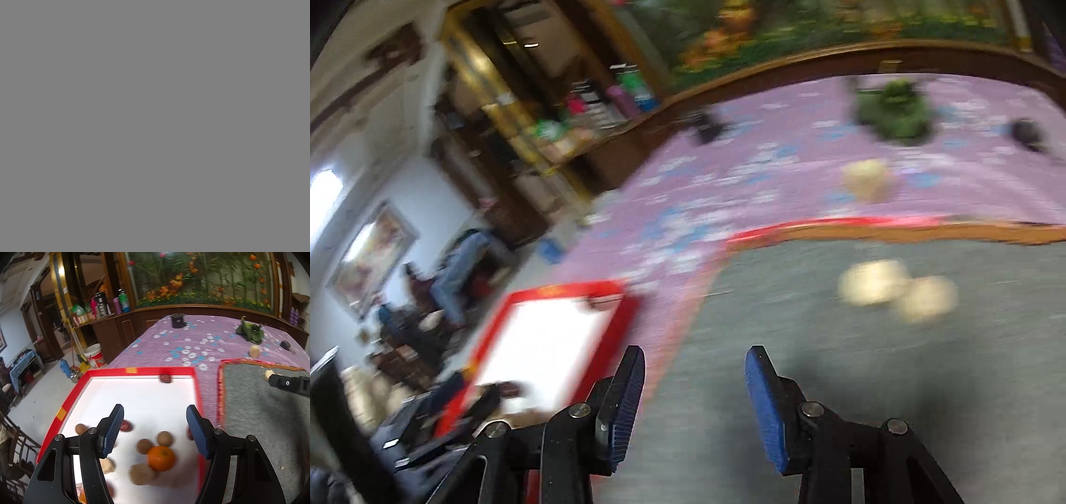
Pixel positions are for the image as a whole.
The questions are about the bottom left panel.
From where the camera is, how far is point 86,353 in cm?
178.1

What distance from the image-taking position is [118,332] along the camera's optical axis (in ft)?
4.731

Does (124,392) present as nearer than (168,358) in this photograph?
Yes

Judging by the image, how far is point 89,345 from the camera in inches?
76.21

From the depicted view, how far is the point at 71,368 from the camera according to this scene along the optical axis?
5.866 ft

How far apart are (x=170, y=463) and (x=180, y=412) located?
9.3 centimetres

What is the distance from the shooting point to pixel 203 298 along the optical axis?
1107 mm

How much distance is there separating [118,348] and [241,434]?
168.9 cm

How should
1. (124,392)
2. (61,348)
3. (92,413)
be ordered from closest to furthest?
(92,413)
(124,392)
(61,348)

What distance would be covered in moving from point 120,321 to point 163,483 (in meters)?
1.575

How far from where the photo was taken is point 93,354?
1.748m

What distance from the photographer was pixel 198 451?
0.458 feet

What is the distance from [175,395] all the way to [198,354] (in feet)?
0.563

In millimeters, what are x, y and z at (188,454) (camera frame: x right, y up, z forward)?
(45, -103, 139)

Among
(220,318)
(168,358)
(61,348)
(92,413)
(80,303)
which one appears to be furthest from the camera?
(61,348)

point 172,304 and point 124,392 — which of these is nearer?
point 124,392

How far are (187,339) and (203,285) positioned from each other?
3.741ft

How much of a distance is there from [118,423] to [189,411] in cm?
6.2

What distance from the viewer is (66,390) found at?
1626 mm

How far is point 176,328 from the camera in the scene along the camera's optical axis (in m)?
0.530

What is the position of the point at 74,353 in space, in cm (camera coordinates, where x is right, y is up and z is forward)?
(-175.8, 53.2, 223.3)

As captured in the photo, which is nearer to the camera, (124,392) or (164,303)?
(124,392)

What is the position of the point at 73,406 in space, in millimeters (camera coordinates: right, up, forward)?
(-184, -65, 232)
